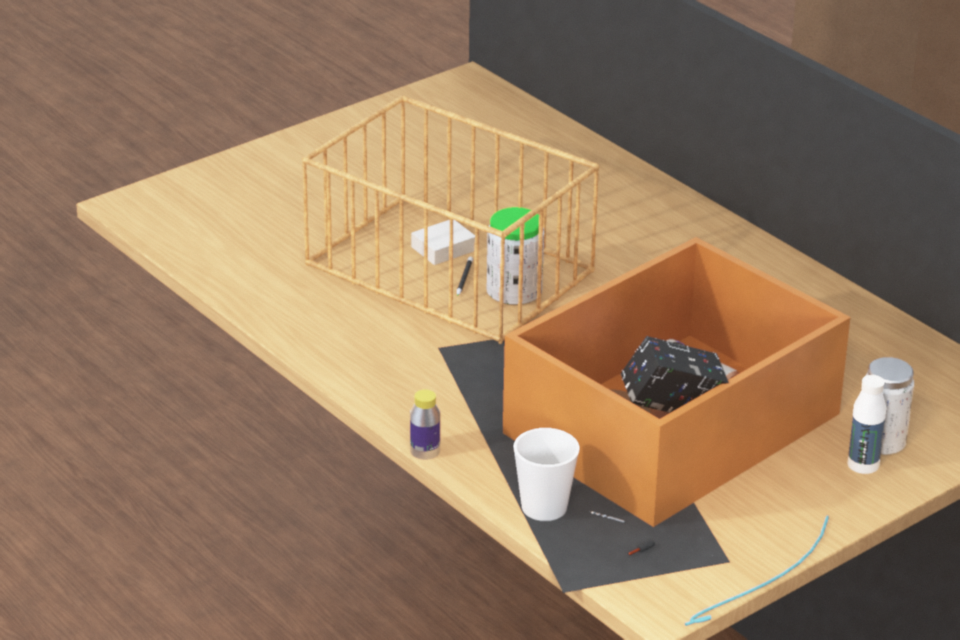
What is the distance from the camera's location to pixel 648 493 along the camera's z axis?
342.2 centimetres

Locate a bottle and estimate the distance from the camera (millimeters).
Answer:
(867,426), 3508 millimeters

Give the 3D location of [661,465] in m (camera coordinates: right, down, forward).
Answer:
(0.247, 0.198, 3.391)

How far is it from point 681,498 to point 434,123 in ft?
3.842

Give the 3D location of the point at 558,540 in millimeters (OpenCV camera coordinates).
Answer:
(107, 302, 3413)

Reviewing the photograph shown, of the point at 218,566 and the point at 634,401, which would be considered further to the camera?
the point at 218,566

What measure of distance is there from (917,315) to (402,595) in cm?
122.7

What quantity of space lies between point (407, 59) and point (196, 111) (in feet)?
1.954

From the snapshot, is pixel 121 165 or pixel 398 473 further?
pixel 121 165

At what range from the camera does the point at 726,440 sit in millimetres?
3482

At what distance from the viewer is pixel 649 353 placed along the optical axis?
134.22 inches

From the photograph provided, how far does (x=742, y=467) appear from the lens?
354.3 cm

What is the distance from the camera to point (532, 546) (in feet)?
11.163

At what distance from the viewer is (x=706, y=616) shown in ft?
10.748

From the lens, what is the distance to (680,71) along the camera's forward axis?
414.2 centimetres

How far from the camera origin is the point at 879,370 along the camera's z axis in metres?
3.541

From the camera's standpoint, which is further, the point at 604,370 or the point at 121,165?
the point at 121,165

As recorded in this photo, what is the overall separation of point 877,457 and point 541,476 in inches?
19.85
